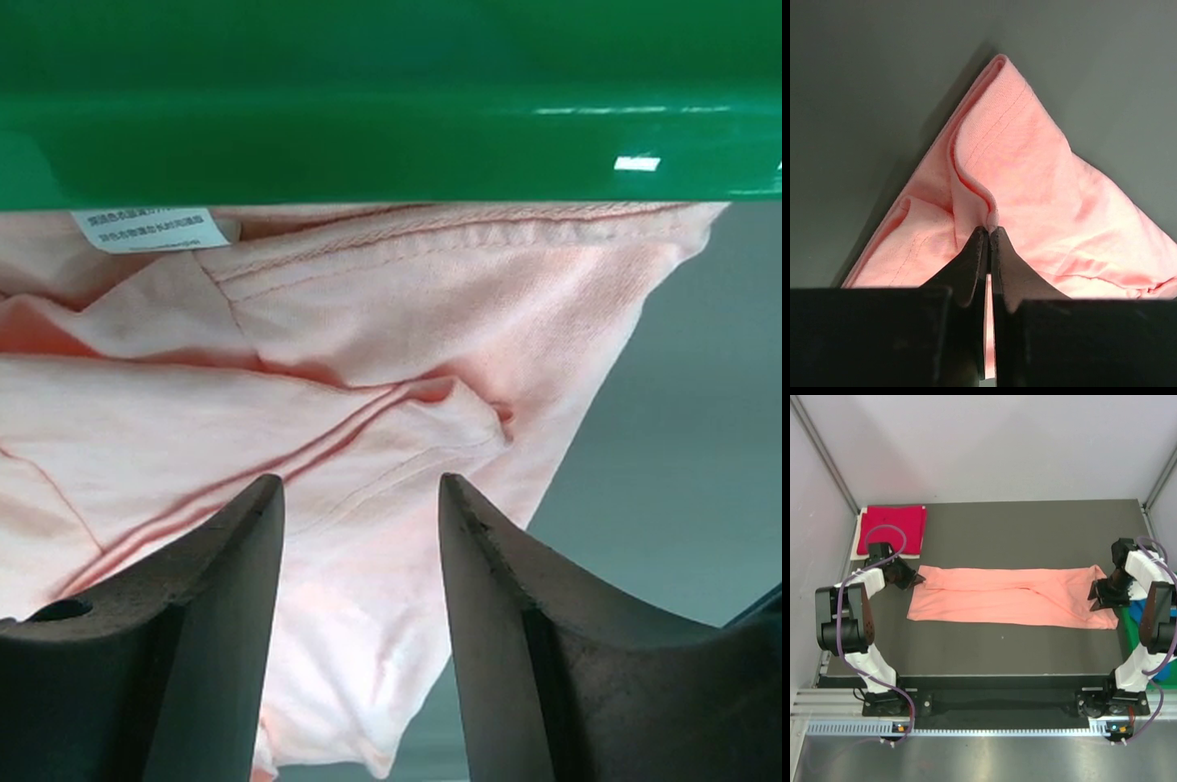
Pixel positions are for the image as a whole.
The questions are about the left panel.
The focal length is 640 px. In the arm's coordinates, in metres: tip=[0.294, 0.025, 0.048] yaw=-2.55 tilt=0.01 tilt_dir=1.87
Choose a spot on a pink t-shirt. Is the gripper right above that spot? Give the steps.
Pink t-shirt: pixel (265, 373)
Going straight down, the gripper lands at: (361, 382)
Error right in the image: about -0.024 m
Error up in the image: about 0.007 m
Image right, in the arm's axes = (cos(yaw), sin(yaw)) = (cos(-2.55), sin(-2.55)) = (-0.830, -0.558)
Image up, in the arm's axes = (-sin(yaw), cos(yaw)) = (0.558, -0.830)
Move = error right * image right + error up * image up = -0.024 * (-0.830, -0.558) + 0.007 * (0.558, -0.830) = (0.024, 0.008) m
Target = tip + move = (0.294, 0.025) + (0.024, 0.008) = (0.318, 0.033) m
Length of the move = sqrt(0.024^2 + 0.008^2) = 0.025 m
Lined up (within 0.02 m)? 0.025 >= 0.02, so no
